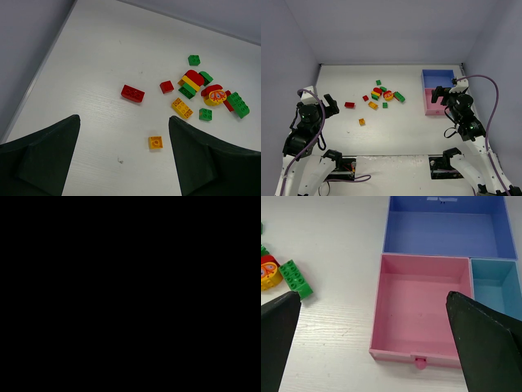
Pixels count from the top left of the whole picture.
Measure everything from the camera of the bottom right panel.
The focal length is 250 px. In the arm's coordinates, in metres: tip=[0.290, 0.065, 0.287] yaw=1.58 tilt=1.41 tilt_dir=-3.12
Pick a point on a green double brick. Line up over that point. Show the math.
Green double brick: pixel (295, 278)
Going straight down, the gripper lands at: (389, 369)
Gap right in the picture ~ -0.170 m
Gap up in the picture ~ 0.153 m
Picture right, in the arm's axes = (cos(yaw), sin(yaw)) = (cos(1.58), sin(1.58)) = (-0.009, 1.000)
Picture up, in the arm's axes = (-sin(yaw), cos(yaw)) = (-1.000, -0.009)
Move = gap right * picture right + gap up * picture up = -0.170 * (-0.009, 1.000) + 0.153 * (-1.000, -0.009) = (-0.151, -0.171) m
Goal = tip + move = (0.290, 0.065) + (-0.151, -0.171) = (0.139, -0.106) m
Length of the move = sqrt((-0.151)**2 + (-0.171)**2) = 0.228 m
Already lined up (within 0.02 m)? 0.228 >= 0.02, so no
